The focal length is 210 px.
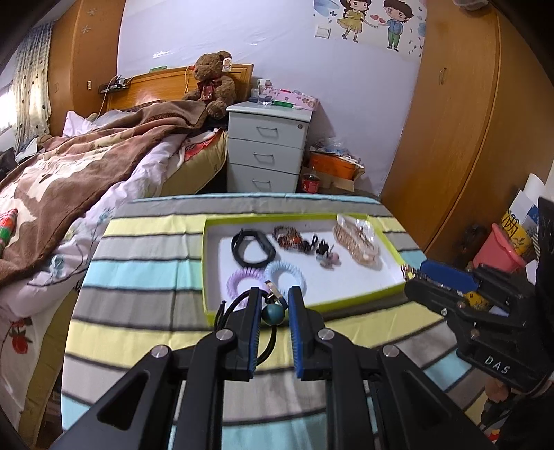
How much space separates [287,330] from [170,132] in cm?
86.0

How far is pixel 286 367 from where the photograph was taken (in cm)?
18.6

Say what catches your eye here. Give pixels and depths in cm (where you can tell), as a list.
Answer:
- green tray (208, 273)
- striped counter (145, 242): 28.2 cm
- teal bead (273, 314): 11.5 cm

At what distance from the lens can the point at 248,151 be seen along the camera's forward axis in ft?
3.277

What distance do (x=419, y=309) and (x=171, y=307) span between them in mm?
337

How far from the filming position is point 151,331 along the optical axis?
0.188m

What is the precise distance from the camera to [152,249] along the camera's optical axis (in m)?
0.275

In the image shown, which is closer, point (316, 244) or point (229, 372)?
point (229, 372)

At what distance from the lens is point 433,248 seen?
2.297ft

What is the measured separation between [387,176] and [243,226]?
1.390 m

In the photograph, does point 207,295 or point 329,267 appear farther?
point 329,267

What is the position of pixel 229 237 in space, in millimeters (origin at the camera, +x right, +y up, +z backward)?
(-65, 1, -311)

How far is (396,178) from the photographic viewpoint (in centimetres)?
115.4

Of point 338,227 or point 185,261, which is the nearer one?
point 185,261

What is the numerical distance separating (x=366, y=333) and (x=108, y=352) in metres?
0.301

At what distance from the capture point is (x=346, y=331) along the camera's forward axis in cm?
22.4

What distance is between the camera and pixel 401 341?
21.3cm

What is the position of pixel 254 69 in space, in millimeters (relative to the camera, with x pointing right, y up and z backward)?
(-127, 1120, -1082)
